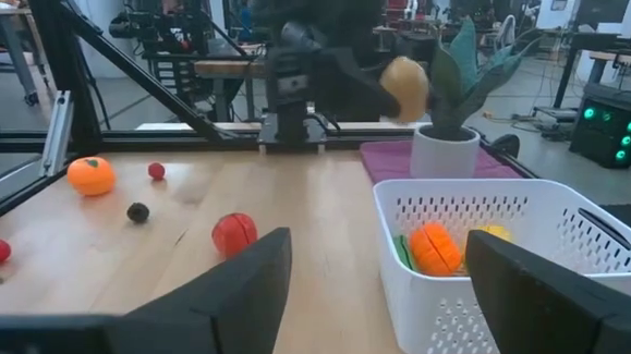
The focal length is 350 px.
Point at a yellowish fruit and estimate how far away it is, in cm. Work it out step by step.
Location: (403, 77)
Edges: (396, 57), (417, 119)
Size in the image = √((417 − 396)² + (119 − 57)²) = 65 px
True size ≈ 5.4 cm
Depth = focal length × true size / size in the image = 350 × 5.4 / 65 = 29.1 cm
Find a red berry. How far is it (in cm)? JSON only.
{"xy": [156, 169], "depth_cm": 54.3}
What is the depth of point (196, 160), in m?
0.62
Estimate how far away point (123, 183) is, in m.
0.53
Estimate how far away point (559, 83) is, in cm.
378.3
